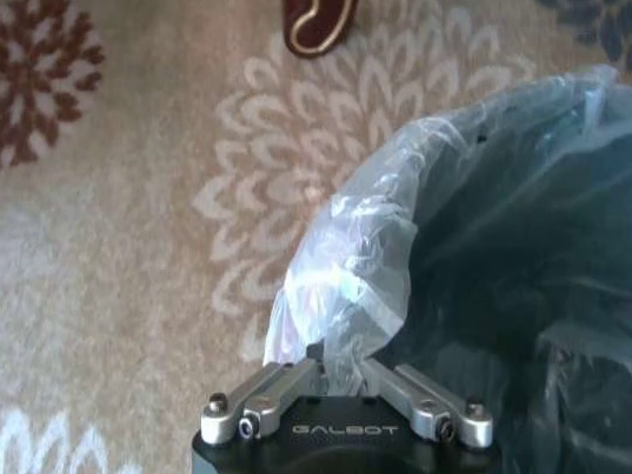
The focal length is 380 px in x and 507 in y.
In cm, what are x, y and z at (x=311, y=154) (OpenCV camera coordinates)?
(-0.7, -7.8, 48.1)

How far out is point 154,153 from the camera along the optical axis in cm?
49.2

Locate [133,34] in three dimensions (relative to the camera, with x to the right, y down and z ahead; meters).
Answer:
(-0.265, -0.220, 0.544)

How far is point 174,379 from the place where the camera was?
41.7 cm

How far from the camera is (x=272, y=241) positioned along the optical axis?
45.4 cm

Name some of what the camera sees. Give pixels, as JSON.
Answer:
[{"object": "trash bin", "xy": [544, 293]}]

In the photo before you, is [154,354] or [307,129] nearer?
[154,354]

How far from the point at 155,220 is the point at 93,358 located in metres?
0.14

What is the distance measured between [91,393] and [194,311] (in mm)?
127

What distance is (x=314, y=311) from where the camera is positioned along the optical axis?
0.580 ft

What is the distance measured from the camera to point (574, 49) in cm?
49.7

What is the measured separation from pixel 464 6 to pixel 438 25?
44 millimetres

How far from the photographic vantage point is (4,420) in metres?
0.41

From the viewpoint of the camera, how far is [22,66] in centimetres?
53.8

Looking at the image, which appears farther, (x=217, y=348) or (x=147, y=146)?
(x=147, y=146)

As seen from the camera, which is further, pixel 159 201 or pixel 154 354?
pixel 159 201

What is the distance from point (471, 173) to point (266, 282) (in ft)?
0.92

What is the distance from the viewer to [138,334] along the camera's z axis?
16.98 inches
